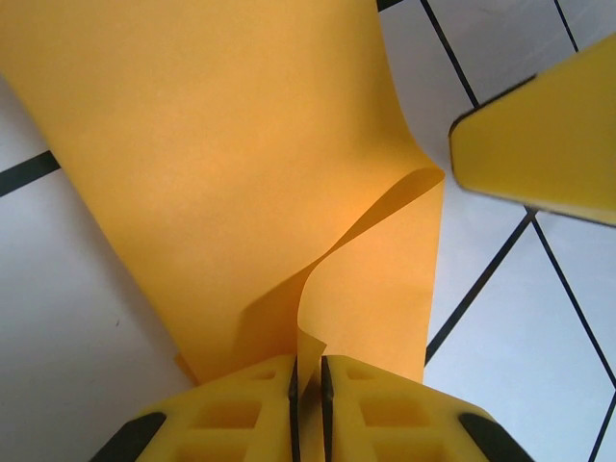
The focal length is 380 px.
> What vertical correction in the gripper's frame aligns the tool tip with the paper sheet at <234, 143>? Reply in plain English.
The gripper's vertical error to the paper sheet at <234, 143>, expressed in its own frame, is 5.1 centimetres up.
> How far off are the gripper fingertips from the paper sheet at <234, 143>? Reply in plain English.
Distance from the claw tips to the paper sheet at <234, 143> is estimated at 5.9 centimetres.
